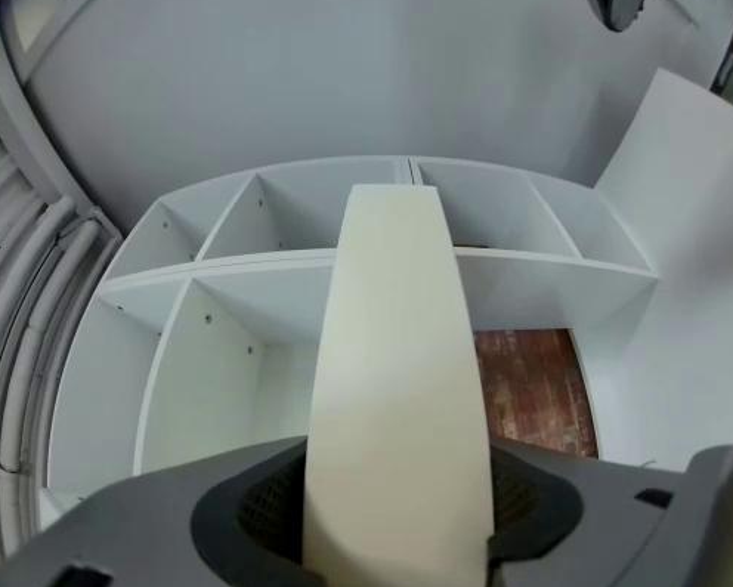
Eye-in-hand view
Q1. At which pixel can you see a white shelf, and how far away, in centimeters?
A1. [283, 262], 27.9 cm

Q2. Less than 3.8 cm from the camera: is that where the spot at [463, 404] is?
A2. no

